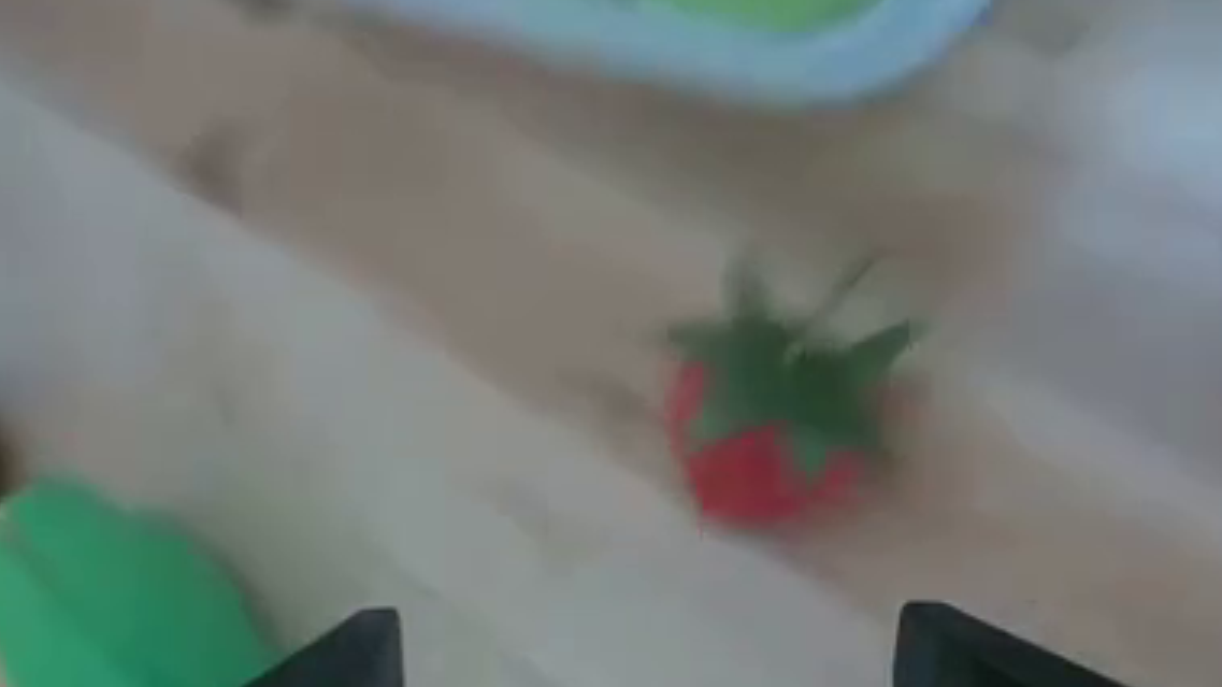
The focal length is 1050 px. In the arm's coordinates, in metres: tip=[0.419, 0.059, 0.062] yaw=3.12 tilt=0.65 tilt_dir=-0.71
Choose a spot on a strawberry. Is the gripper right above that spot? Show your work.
Strawberry: at (775, 411)
Spot straight below the gripper: (845, 589)
Gap right in the picture ≈ -0.003 m
Gap up in the picture ≈ 0.028 m
Picture right, in the arm's axes = (cos(yaw), sin(yaw)) = (cos(3.12), sin(3.12)) = (-1.000, 0.022)
Picture up, in the arm's axes = (-sin(yaw), cos(yaw)) = (-0.022, -1.000)
Move = gap right · picture right + gap up · picture up = -0.003 · (-1.000, 0.022) + 0.028 · (-0.022, -1.000) = (0.002, -0.028) m
Goal = tip + move = (0.419, 0.059) + (0.002, -0.028) = (0.421, 0.031) m
Distance to move = √(0.002² + (-0.028)²) = 0.028 m
Lined up (within 0.02 m)? 0.028 ≥ 0.02, so no
